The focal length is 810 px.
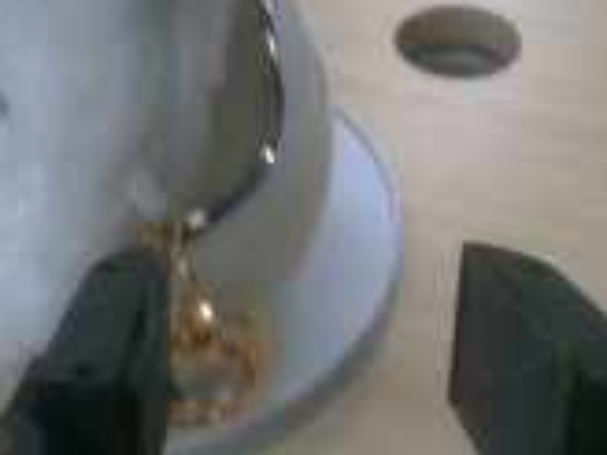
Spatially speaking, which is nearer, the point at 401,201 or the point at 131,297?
the point at 131,297

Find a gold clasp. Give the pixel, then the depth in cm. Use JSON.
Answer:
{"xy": [209, 338], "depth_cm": 15.9}

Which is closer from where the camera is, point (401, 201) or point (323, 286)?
point (323, 286)

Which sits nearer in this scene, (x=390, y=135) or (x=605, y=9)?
(x=390, y=135)

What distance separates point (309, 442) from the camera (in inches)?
8.66

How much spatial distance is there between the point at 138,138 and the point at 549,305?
0.082m

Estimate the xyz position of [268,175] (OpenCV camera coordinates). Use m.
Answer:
(-0.007, -0.010, 0.161)

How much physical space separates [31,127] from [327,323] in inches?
4.31

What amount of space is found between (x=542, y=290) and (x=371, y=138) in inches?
7.57

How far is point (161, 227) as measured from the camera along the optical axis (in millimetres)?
147

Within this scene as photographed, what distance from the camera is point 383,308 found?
240 millimetres

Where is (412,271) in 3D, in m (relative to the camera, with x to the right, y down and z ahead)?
(0.034, 0.014, 0.258)

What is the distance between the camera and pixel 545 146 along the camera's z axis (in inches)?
11.62

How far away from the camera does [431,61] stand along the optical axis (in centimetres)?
33.7

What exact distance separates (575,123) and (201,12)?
19.8cm

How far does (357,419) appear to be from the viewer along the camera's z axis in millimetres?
224

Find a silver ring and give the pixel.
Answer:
(272, 160)

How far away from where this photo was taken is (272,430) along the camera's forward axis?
0.216 meters

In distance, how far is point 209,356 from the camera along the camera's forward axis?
0.161 m
